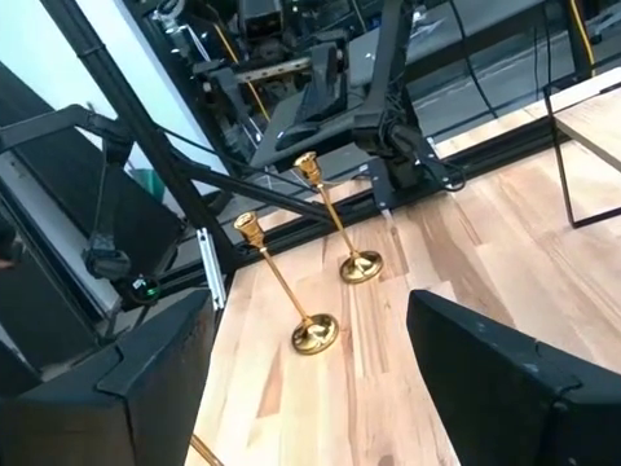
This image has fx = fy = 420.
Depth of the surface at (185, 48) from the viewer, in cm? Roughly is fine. I'd say 347 cm.
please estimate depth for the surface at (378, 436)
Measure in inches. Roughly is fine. Its depth is about 16 in.
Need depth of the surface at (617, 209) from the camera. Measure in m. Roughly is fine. That's 0.51 m.
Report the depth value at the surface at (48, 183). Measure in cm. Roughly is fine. Approximately 249 cm.
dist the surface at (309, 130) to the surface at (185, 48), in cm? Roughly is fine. It comes to 293 cm.
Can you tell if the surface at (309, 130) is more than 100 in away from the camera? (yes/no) No.
